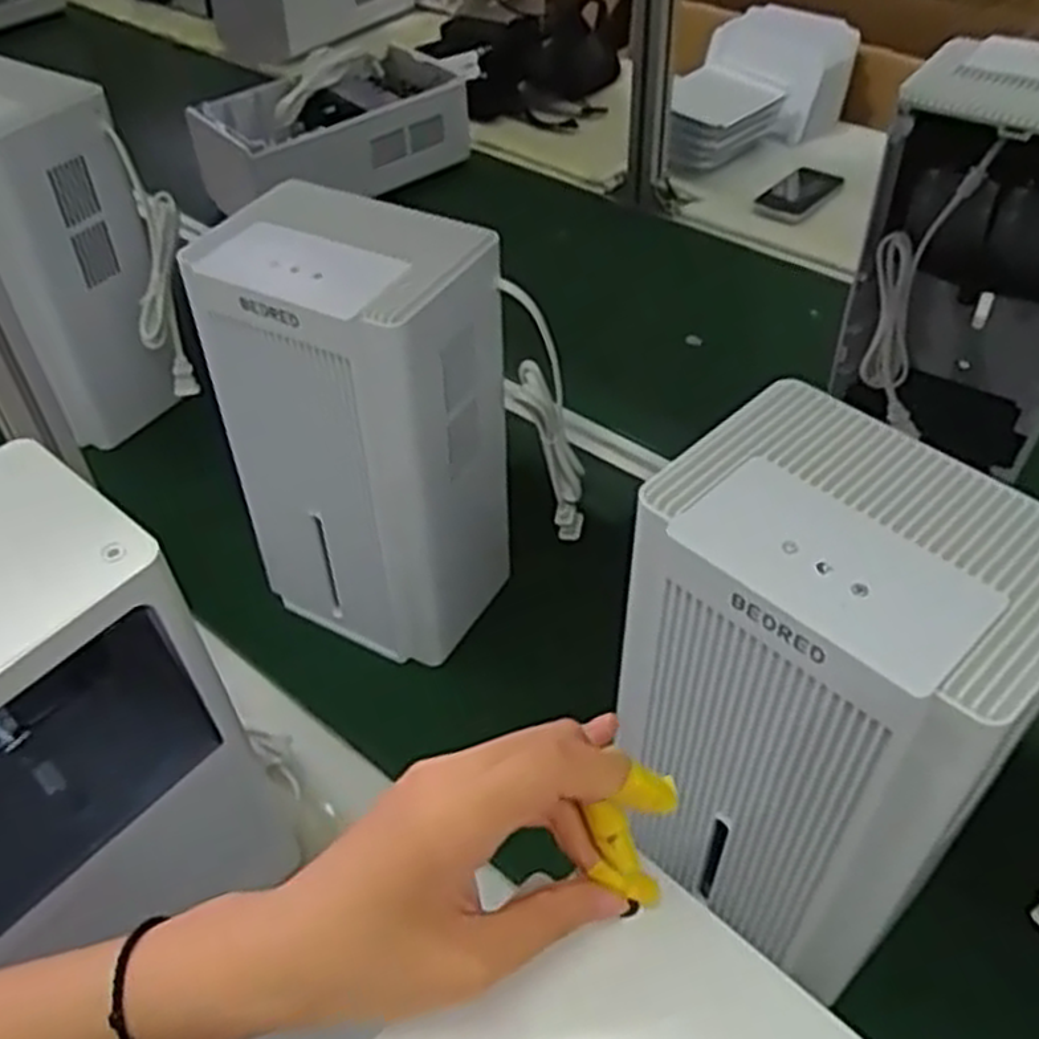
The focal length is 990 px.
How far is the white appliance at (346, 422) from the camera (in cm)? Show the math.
Edges: (334, 188), (358, 643)
Actual size ~ 36.5 cm
Apparent size = sqrt((358 - 334)**2 + (643 - 188)**2) = 456 px
Distance = focal length * actual size / apparent size = 990 * 36.5 / 456 = 79.2 cm
